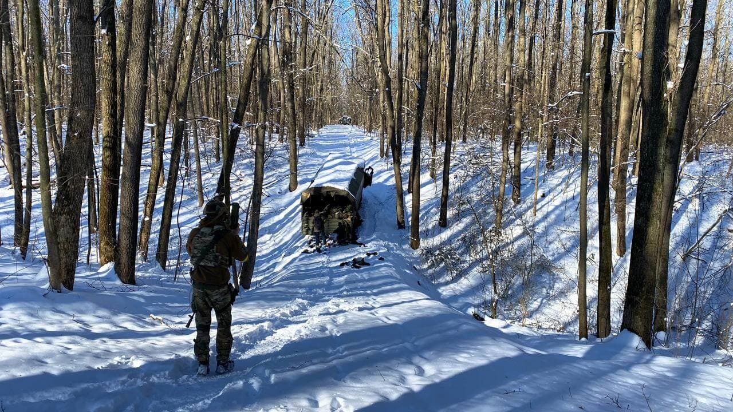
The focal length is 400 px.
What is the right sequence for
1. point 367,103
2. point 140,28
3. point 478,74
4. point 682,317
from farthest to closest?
point 367,103
point 478,74
point 682,317
point 140,28

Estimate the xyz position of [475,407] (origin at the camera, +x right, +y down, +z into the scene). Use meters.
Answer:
(0.97, 1.79, 3.60)

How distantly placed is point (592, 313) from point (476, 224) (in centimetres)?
529

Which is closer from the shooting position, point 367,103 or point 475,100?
point 475,100

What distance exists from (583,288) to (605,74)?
12.8 feet

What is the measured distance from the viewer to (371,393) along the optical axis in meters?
3.81

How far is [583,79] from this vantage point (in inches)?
292

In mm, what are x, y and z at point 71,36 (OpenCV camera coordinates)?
(-4688, -2692, 6422)

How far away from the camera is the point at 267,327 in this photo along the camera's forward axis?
568cm

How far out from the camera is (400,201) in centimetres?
1522

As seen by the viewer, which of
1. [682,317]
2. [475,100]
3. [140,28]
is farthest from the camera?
[475,100]

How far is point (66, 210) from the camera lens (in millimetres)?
6484

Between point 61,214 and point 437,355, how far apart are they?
20.4 feet

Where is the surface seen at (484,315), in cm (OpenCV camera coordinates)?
(280, 260, 961)

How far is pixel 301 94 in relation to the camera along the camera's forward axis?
28141mm

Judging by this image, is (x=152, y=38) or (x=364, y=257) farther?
(x=152, y=38)

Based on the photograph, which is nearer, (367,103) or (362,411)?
(362,411)

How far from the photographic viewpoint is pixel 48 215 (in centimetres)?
523

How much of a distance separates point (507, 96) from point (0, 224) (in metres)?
21.5

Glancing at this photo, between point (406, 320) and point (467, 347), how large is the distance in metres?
1.36

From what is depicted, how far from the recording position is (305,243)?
44.1 feet

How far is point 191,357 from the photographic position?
451cm

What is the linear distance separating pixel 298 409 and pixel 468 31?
107 ft
